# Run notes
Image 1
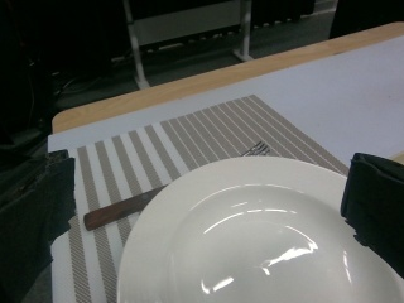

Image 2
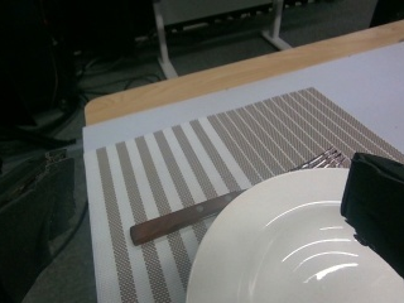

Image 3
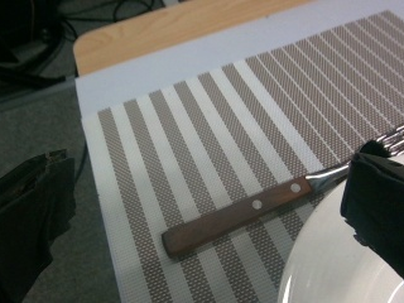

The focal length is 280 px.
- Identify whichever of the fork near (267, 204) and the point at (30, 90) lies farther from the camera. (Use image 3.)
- the point at (30, 90)
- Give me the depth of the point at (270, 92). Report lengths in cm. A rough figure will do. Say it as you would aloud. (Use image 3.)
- twenty-three centimetres
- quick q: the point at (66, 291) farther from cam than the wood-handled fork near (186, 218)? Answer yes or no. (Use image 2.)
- yes
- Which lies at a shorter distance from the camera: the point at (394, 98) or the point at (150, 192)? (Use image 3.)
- the point at (150, 192)
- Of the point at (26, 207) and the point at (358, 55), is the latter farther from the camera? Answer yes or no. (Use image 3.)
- yes
